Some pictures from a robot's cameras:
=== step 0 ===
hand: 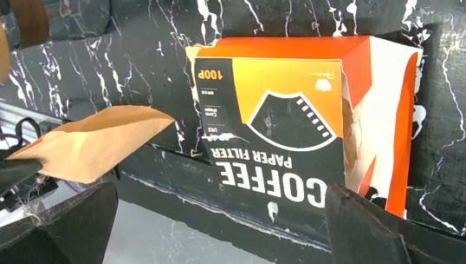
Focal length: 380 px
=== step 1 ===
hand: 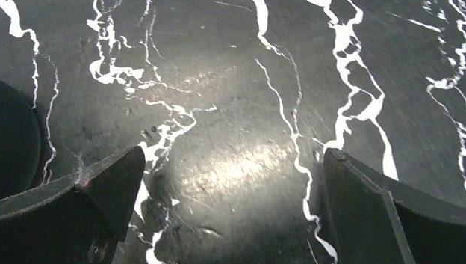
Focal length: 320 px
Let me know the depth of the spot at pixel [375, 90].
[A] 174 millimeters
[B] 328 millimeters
[A]

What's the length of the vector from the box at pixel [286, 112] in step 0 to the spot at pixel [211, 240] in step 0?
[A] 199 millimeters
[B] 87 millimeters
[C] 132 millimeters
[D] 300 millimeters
[D]

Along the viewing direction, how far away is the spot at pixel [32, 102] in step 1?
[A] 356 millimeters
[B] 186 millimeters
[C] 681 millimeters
[B]

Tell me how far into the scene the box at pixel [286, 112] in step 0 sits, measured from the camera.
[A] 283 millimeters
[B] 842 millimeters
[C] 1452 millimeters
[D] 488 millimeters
[A]

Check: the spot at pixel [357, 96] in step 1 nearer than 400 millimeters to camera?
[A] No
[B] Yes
[B]

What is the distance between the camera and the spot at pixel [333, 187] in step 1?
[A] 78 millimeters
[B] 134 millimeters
[B]

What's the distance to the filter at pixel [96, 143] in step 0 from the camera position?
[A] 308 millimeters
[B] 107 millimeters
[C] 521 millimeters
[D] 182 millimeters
[A]

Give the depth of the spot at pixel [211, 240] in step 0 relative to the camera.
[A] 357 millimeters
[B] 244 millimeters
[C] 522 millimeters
[C]

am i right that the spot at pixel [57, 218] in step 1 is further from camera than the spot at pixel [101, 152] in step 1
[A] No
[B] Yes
[A]

